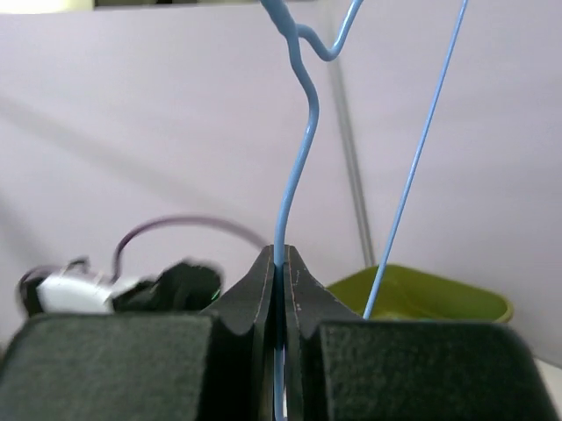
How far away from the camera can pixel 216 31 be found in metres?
0.864

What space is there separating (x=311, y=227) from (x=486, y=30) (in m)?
0.644

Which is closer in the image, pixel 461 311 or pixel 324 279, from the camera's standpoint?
pixel 461 311

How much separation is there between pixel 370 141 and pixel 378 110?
95mm

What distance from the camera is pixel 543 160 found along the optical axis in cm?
62.3

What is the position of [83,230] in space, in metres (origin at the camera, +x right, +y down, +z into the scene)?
(-0.449, 0.035, 0.771)

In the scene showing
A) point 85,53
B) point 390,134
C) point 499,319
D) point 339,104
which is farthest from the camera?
point 339,104

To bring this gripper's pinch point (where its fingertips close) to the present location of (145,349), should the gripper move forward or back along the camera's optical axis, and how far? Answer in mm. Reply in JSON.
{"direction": "back", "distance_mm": 117}

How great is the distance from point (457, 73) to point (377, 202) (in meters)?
0.424

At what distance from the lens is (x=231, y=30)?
87.9 centimetres

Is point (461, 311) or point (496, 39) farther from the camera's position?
point (461, 311)

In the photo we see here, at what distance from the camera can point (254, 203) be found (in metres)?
0.962

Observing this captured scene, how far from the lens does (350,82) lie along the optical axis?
39.32 inches

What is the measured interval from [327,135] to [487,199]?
0.494m

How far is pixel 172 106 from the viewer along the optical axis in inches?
32.95

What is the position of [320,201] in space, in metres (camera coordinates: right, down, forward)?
(0.121, -0.043, 1.070)

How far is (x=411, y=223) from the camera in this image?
0.943 m

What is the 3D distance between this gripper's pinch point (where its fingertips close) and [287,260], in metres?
0.024

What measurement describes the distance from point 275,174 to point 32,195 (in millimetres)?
581

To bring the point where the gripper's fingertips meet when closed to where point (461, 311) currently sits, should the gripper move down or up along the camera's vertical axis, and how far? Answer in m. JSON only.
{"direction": "down", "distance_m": 0.196}

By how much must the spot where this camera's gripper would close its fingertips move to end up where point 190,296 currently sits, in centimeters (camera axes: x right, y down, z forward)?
(-9.3, 6.6, 20.1)

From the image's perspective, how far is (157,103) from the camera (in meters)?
0.820

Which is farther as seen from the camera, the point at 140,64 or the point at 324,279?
the point at 324,279

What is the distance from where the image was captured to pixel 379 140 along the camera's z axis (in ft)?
3.156

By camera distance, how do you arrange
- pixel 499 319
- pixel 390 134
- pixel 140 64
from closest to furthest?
pixel 499 319 < pixel 140 64 < pixel 390 134

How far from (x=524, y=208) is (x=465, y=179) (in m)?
0.133

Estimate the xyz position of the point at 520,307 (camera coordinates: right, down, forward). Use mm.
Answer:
(517, 201, 736)
